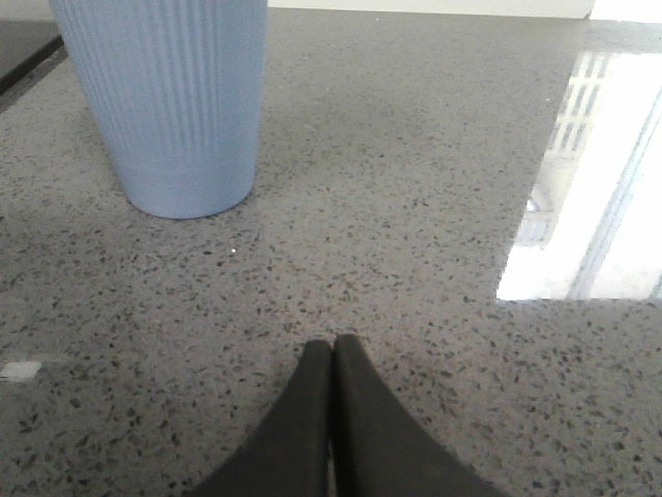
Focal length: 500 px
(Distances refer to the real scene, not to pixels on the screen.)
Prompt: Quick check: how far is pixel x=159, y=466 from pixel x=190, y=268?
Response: about 7.5 centimeters

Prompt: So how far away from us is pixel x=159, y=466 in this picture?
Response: about 12.9 centimeters

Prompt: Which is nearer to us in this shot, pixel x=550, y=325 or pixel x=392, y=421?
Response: pixel x=392, y=421

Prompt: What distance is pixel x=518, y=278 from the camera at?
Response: about 19.4 centimeters

